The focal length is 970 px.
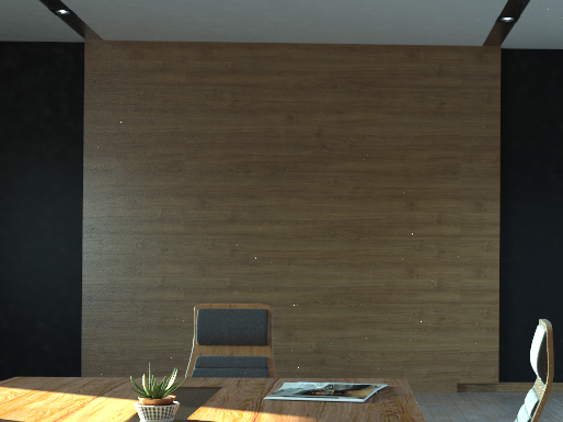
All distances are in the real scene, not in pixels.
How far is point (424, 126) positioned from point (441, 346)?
2.36 meters

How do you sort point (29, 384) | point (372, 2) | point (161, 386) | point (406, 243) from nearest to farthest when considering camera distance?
point (161, 386) → point (29, 384) → point (372, 2) → point (406, 243)

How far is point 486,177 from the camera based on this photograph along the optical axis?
33.6ft

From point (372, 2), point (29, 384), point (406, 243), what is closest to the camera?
point (29, 384)

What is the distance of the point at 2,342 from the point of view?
10635 millimetres

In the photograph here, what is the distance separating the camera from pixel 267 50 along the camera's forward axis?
34.5 ft

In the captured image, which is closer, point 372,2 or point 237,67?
point 372,2

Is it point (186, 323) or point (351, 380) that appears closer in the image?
point (351, 380)

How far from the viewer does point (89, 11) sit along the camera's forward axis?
9498 mm

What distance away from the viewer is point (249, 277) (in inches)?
409

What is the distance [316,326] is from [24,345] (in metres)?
3.11

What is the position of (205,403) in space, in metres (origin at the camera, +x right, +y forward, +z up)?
(-0.28, 3.61, -0.71)

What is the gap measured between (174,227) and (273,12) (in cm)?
258

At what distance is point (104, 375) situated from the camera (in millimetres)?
10436

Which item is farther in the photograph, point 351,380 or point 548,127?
point 548,127

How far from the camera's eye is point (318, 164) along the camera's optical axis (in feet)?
34.1

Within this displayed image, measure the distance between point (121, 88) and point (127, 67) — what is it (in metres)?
0.23

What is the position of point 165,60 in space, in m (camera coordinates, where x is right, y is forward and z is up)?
(-1.21, 10.59, 1.58)

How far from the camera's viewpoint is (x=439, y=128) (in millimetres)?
10325

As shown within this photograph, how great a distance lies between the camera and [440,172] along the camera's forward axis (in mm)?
10297

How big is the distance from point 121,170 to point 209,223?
1.09 m

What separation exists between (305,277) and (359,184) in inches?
45.3

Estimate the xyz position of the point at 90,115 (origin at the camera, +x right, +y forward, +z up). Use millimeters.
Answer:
(-2003, 10610, 999)
